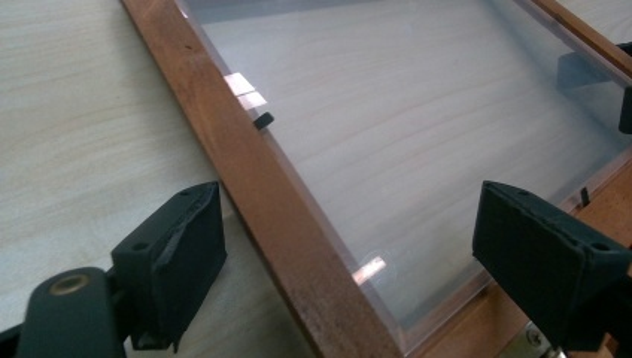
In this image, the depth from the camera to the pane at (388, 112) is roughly 168mm.
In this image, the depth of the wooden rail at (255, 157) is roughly 91mm.
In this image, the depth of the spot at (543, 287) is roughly 71mm.
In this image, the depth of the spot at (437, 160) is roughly 166mm.
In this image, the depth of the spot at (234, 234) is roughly 105mm.
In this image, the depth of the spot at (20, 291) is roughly 94mm.
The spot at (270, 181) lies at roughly 89mm from the camera.
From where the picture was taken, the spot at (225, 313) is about 108mm away.
